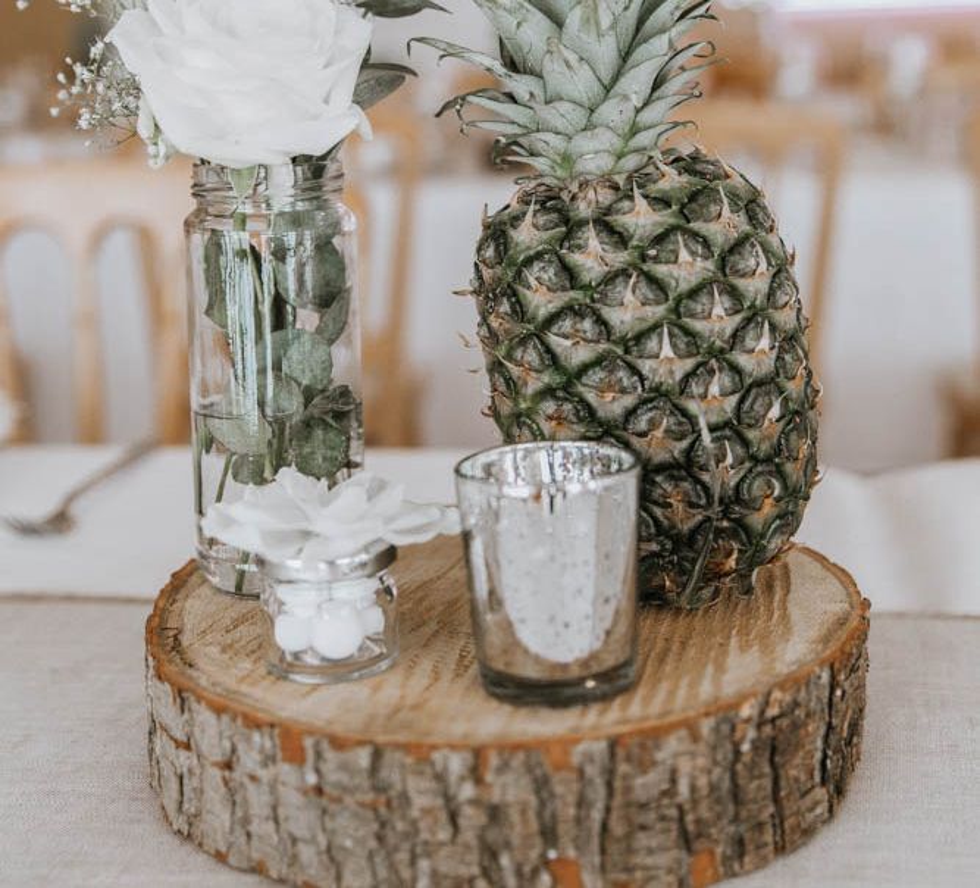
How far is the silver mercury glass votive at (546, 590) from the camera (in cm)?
48.2
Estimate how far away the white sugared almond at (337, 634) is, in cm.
52.4
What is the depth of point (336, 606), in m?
0.53
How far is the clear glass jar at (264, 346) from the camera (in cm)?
61.0
